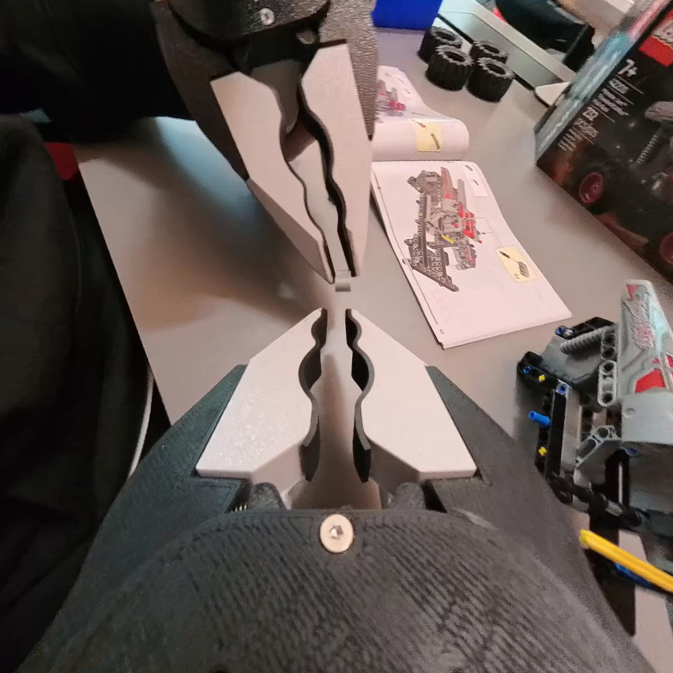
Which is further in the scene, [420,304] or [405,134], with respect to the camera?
[405,134]

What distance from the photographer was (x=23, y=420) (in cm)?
12.4

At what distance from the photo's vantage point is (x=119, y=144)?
0.220 metres

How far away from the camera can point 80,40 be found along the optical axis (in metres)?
0.167

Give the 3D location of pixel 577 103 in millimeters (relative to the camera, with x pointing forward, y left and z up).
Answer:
(290, -248, 240)

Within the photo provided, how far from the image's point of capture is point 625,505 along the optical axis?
0.451ft

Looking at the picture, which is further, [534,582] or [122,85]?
[122,85]

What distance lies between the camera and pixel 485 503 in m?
0.058

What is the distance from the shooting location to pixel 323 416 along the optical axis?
6.24 inches

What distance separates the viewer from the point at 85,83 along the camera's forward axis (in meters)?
0.183

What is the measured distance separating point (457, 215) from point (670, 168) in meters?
0.185

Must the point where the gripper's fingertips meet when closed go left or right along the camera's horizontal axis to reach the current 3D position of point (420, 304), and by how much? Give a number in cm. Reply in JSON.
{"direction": "right", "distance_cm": 6.1}

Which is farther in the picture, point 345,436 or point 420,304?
point 420,304

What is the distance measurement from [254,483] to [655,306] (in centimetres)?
18.2

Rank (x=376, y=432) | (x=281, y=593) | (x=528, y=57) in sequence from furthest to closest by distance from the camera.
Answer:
(x=528, y=57) → (x=376, y=432) → (x=281, y=593)

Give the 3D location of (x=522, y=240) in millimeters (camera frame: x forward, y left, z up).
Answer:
(262, -172, 89)

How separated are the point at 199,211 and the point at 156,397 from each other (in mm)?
133

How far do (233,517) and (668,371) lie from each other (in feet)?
0.539

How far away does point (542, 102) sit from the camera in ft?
1.354

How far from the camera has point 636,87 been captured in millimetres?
245

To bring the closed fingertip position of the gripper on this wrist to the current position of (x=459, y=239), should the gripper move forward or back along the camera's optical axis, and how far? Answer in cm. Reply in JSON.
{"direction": "forward", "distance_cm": 9.2}

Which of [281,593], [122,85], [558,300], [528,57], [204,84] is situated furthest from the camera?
[528,57]

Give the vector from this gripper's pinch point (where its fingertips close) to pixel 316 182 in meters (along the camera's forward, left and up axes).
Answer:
(0.092, 0.017, 0.119)

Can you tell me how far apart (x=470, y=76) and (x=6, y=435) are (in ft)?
1.867

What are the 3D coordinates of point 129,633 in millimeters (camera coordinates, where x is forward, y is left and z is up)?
(39, 29, -41)

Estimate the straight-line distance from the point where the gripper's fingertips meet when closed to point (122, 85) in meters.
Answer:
0.210

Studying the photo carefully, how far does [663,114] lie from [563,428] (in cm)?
29.6
